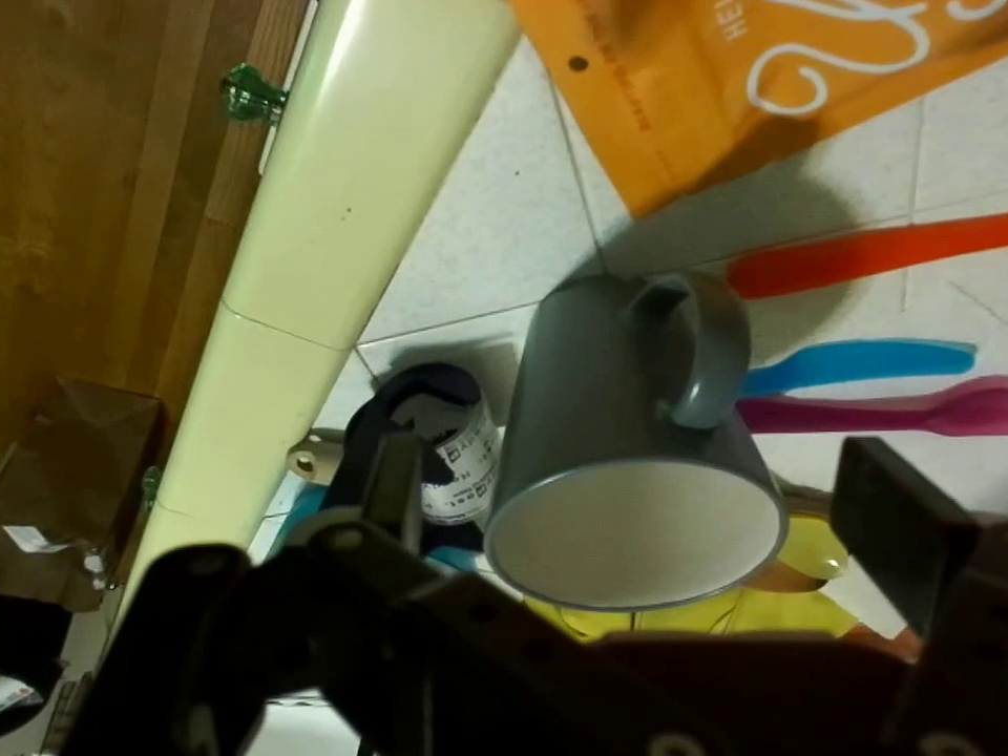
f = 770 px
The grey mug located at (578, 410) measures 8cm across.
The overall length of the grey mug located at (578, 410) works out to 12cm.
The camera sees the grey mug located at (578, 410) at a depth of 24cm.
